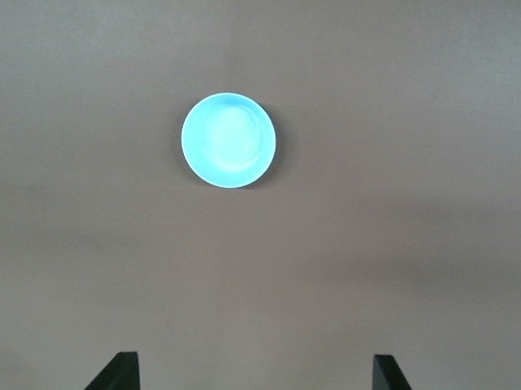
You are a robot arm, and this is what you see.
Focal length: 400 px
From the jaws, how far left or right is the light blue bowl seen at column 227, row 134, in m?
0.066 left

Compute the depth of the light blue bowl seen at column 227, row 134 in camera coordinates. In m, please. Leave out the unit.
0.544

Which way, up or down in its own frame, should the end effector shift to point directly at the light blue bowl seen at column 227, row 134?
up

